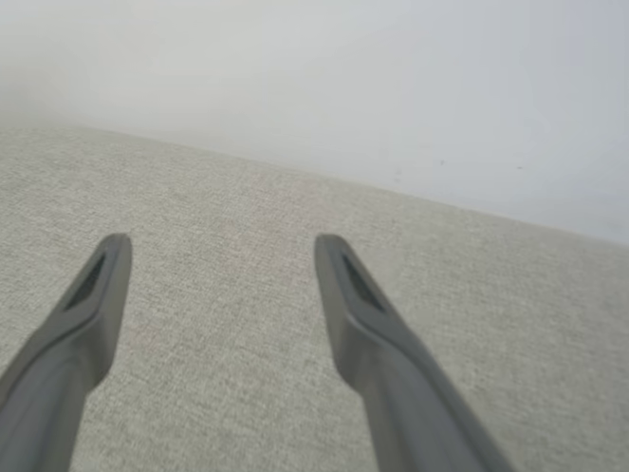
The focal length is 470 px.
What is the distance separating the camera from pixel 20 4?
20.58 inches

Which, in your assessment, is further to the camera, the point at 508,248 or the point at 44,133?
the point at 44,133

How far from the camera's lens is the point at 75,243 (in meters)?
0.24

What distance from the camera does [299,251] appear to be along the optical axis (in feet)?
0.88

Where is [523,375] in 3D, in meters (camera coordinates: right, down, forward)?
(0.086, 0.058, 0.214)

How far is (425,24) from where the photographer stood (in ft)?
1.45

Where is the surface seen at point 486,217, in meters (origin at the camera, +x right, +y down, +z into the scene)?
(0.115, -0.013, 0.346)

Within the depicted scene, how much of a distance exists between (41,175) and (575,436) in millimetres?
333

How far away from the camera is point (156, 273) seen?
9.06 inches

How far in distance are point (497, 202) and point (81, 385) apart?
49.4 cm

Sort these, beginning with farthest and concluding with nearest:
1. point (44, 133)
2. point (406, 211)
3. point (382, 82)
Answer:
point (382, 82) > point (44, 133) > point (406, 211)

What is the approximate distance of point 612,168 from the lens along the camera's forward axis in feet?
1.54

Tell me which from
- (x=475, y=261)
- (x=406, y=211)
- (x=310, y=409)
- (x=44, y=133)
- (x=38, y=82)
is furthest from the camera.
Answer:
(x=38, y=82)

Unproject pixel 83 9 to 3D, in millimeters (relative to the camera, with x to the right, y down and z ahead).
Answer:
(-275, -277, 507)

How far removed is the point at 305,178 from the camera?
1.190 ft

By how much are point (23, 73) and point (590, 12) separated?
2.129 ft

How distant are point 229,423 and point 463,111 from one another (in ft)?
1.31

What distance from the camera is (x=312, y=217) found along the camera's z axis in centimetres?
30.4

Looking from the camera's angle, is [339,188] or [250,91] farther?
[250,91]

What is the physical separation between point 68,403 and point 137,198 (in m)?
0.24

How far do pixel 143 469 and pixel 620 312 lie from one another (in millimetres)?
245

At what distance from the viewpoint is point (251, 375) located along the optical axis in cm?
18.8

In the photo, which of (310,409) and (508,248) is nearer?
(310,409)
